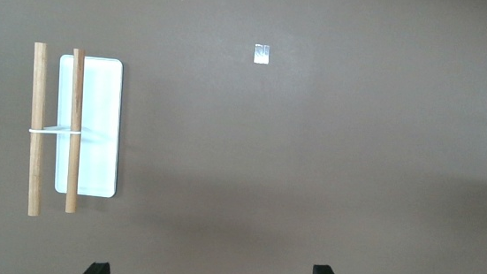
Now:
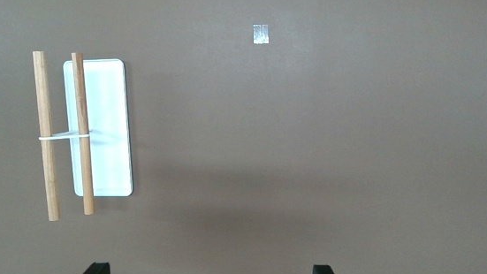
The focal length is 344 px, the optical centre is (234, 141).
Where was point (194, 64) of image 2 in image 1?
[193, 74]
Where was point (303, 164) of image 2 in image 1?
[288, 184]
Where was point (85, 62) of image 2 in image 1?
[85, 59]
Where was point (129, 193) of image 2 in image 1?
[111, 194]
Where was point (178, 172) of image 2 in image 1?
[164, 179]
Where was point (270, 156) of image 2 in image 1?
[257, 172]
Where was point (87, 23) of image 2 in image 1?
[90, 20]
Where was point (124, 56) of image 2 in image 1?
[124, 57]
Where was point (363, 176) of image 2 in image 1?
[344, 201]
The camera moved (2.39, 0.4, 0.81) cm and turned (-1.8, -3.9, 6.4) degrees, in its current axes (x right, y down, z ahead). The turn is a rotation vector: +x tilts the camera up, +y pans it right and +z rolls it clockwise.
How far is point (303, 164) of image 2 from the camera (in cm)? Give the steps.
Same point in image 1: (288, 184)
Lens distortion: small
Without the rotation = (288, 184) rotated by (1.8, 3.9, -6.4) degrees = (316, 166)
Parallax in x = 316 - 303 = 13 px
Pixels from centre = 316 - 234 = 82 px
Depth = (focal length * move right - pixels from centre * move ahead) / parallax = (344 * 2.39 - 82 * 0.81) / 13 = (822.16 - 66.42) / 13 = 755.74 / 13 = 58.1 cm
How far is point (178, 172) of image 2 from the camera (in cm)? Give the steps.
Same point in image 1: (164, 179)
Lens distortion: small
Without the rotation = (164, 179) rotated by (1.8, 3.9, -6.4) degrees = (192, 174)
Parallax in x = 192 - 178 = 14 px
Pixels from centre = 192 - 234 = -42 px
Depth = (focal length * move right - pixels from centre * move ahead) / parallax = (344 * 2.39 - (-42) * 0.81) / 14 = (822.16 - (-34.02)) / 14 = 856.18 / 14 = 61.2 cm
